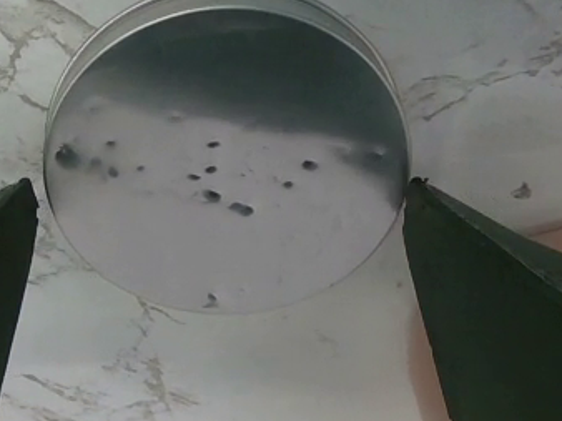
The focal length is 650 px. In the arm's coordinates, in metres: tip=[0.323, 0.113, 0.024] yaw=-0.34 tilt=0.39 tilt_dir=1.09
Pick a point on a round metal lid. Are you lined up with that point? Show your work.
Round metal lid: pixel (226, 137)
Spot straight below the gripper: (218, 208)
Offset right in the image ≈ 0.002 m
Offset up in the image ≈ 0.019 m
Image right, in the arm's axes = (cos(yaw), sin(yaw)) = (cos(-0.34), sin(-0.34)) = (0.943, -0.333)
Image up, in the arm's axes = (-sin(yaw), cos(yaw)) = (0.333, 0.943)
Move = offset right * image right + offset up * image up = 0.002 * (0.943, -0.333) + 0.019 * (0.333, 0.943) = (0.008, 0.017) m
Target = tip + move = (0.323, 0.113) + (0.008, 0.017) = (0.331, 0.130) m
Distance to move = sqrt(0.008^2 + 0.017^2) = 0.019 m
Lined up (within 0.02 m)? 0.019 < 0.02, so yes
